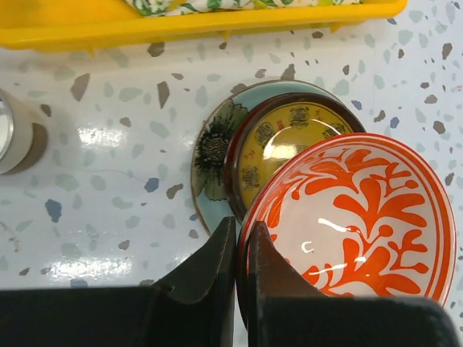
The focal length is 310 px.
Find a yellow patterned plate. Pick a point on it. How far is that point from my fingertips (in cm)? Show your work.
Where the fingertips would meet: at (245, 227), depth ≈ 14.8 cm
Yellow patterned plate: at (288, 124), depth ≈ 30.1 cm
Forward = object depth - fingertip depth = 30.1 - 14.8 = 15.3 cm
Right of the fingertips ≈ 3.3 cm
Down from the fingertips ≈ -7.4 cm
Straight-line distance = √(forward² + right² + down²) = √(15.3² + 3.3² + (-7.4)²) = 17.3 cm
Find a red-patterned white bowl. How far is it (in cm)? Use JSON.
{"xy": [356, 210], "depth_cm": 18.2}
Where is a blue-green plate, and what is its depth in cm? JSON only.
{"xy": [220, 126], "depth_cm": 31.0}
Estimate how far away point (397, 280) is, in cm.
17.1
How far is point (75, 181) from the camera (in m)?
0.29
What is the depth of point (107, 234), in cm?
29.8
